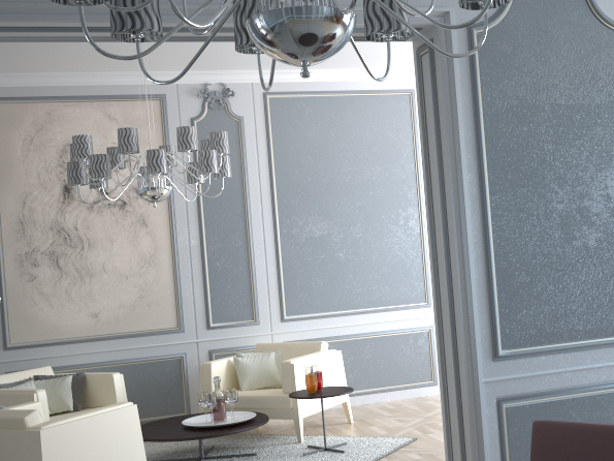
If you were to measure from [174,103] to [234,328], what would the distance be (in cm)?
180

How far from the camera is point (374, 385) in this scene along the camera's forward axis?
7.51 metres

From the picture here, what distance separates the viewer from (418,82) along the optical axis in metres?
4.09

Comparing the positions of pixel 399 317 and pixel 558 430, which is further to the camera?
pixel 399 317

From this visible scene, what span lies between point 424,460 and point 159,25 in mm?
3781

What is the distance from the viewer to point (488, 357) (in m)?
3.84

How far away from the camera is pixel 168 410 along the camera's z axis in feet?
23.3

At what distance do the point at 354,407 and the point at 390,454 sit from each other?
1.81 m

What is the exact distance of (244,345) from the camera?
727cm

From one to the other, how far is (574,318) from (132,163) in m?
4.15

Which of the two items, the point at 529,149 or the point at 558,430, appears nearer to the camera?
the point at 558,430

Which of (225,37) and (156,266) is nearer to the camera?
(225,37)

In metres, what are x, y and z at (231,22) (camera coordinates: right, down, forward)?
(-0.29, -0.82, 3.67)

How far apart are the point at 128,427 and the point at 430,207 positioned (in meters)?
2.02

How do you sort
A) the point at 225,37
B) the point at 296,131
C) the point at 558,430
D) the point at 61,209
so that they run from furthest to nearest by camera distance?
the point at 296,131, the point at 61,209, the point at 225,37, the point at 558,430

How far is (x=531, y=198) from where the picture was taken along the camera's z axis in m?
3.93

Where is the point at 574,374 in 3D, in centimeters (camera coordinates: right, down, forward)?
(118, 63, 394)

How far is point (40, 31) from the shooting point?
3.57 meters

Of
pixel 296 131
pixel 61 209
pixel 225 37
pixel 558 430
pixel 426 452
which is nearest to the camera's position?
pixel 558 430

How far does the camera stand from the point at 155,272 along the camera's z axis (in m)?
7.14

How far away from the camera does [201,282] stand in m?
7.22

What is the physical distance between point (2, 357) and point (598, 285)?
4.57m

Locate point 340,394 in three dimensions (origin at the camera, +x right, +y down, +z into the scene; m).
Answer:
(0.21, 1.01, 5.65)
